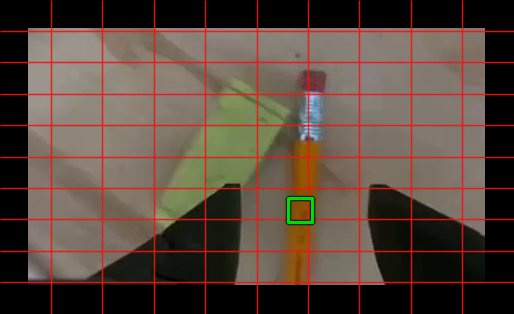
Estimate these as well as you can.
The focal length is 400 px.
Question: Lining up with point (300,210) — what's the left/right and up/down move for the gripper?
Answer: 0.000 m to the left and 0.010 m down.

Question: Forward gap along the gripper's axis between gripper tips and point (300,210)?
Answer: Approx. 0.010 m.

